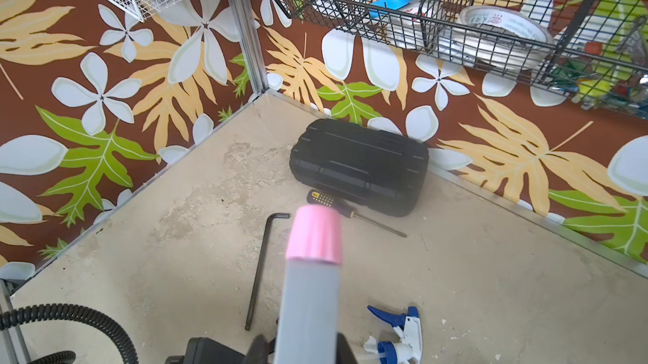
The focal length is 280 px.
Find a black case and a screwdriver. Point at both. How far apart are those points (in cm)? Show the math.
Black case: at (368, 166), depth ≈ 49.7 cm
Screwdriver: at (324, 196), depth ≈ 52.8 cm
Difference in the image plane ≈ 9.2 cm
Depth difference = 52.8 - 49.7 = 3.1 cm
Total distance = sqrt(difference in the image plane^2 + depth difference^2) = sqrt(9.2^2 + 3.1^2) = 9.7 cm
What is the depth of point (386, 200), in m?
0.47
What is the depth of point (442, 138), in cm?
54.0
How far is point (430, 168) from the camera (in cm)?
58.0
